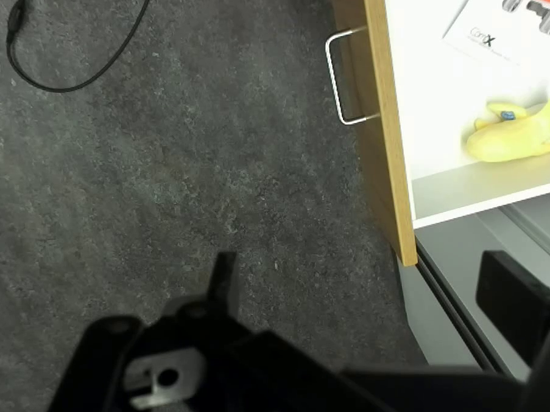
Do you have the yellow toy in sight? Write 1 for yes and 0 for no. 1
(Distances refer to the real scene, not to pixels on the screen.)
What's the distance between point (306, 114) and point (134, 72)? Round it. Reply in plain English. I'd say 52 centimetres.
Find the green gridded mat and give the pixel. I'd need a view that shows the green gridded mat, and this one doesn't.
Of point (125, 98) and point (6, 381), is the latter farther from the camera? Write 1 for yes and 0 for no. 1
